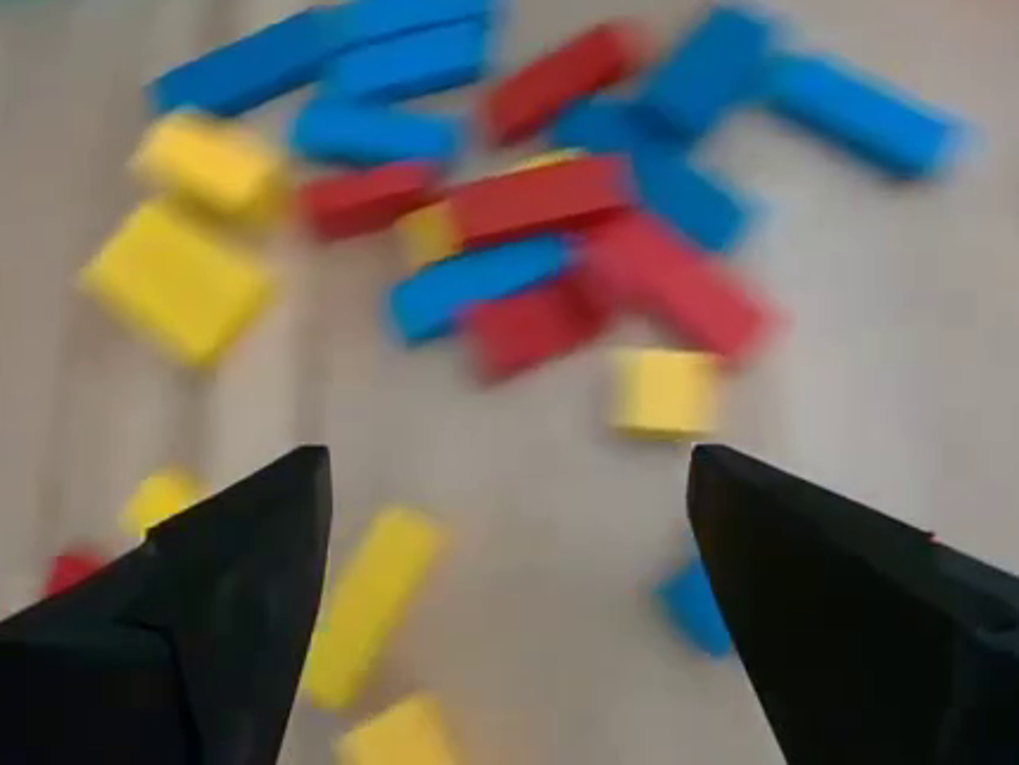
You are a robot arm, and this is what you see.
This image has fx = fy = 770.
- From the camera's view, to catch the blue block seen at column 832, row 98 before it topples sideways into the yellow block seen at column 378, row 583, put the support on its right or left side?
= left
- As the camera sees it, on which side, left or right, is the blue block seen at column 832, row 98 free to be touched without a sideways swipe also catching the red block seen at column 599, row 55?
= right
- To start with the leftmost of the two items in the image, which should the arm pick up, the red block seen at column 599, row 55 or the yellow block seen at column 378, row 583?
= the yellow block
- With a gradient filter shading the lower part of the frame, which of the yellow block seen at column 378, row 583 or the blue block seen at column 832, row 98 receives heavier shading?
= the yellow block
